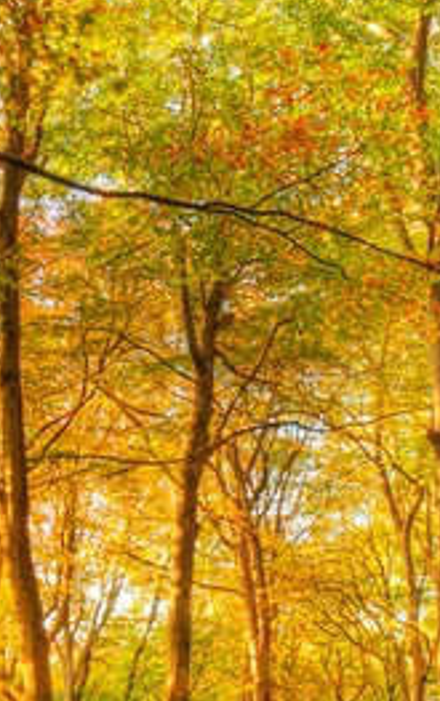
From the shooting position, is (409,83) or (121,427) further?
(121,427)

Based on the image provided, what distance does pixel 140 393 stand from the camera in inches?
547

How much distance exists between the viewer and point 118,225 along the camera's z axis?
11.1m

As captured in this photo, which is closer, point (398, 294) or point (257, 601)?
point (398, 294)

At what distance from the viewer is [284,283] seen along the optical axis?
1151 centimetres

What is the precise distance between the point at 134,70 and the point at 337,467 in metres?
10.0

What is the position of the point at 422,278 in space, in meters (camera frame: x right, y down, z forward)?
(1.83, -0.64, 8.44)

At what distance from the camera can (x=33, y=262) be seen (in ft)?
32.7

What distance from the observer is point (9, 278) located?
820 centimetres

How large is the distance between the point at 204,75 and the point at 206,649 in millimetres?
16751

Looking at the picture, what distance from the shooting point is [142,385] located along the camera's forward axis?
13.6 meters

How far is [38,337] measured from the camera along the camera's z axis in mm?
12045

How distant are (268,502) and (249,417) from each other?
128 inches

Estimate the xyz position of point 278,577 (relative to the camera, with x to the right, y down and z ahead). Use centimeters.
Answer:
(107, 415, 1695)

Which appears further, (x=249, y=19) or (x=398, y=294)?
(x=249, y=19)

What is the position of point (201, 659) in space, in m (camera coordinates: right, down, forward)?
(-0.48, 8.07, 24.20)

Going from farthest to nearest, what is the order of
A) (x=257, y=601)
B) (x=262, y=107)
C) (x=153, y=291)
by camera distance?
(x=257, y=601) > (x=153, y=291) > (x=262, y=107)

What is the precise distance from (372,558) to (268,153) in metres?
13.9

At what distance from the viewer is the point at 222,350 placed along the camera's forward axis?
13104 millimetres

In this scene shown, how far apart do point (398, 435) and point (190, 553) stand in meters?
5.88

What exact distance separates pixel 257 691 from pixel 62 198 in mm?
9089

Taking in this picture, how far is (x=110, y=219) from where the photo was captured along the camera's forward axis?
10869 mm

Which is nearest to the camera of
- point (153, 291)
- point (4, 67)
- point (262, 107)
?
point (4, 67)
